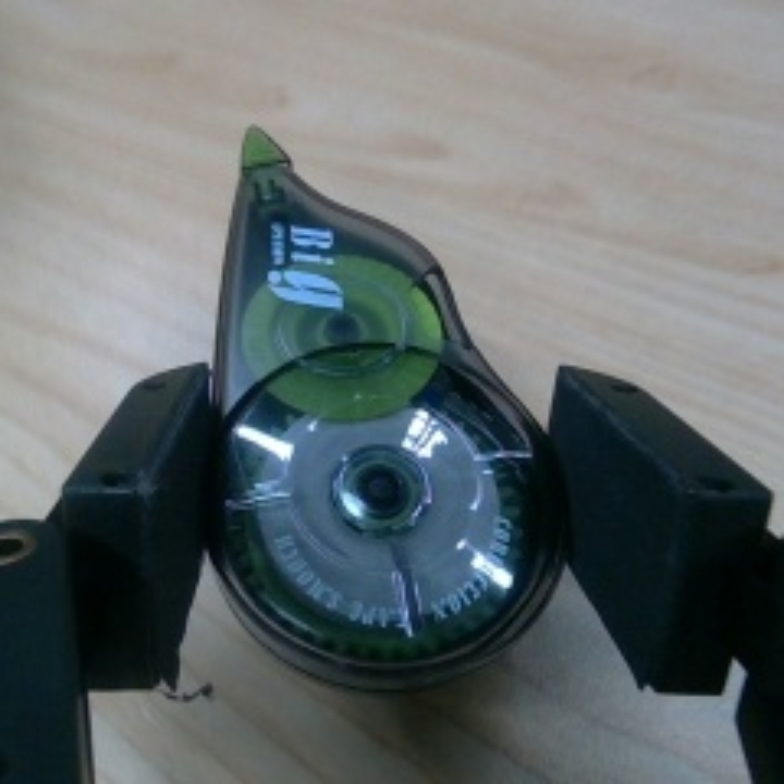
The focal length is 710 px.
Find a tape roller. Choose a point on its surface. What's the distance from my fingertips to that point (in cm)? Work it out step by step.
Where the fingertips would meet: pixel (365, 432), depth: about 11.2 cm
Tape roller: pixel (390, 530), depth: about 7.9 cm
Forward = object depth - fingertip depth = 7.9 - 11.2 = -3.3 cm
Right of the fingertips: about 0.0 cm
Down from the fingertips: about 0.9 cm
Distance = sqrt(forward^2 + right^2 + down^2) = sqrt((-3.3)^2 + 0.0^2 + 0.9^2) = 3.4 cm
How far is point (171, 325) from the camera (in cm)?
16.1
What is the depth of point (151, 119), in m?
0.204
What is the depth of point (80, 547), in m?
0.069
